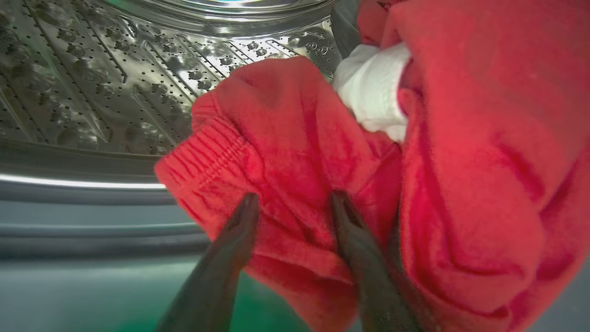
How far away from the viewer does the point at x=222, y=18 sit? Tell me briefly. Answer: 12.5 inches, roughly.
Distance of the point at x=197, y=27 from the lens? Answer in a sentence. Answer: The point at x=197, y=27 sits about 12.2 inches away.
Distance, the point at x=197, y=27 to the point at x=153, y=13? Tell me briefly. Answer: Just about 2.2 inches.
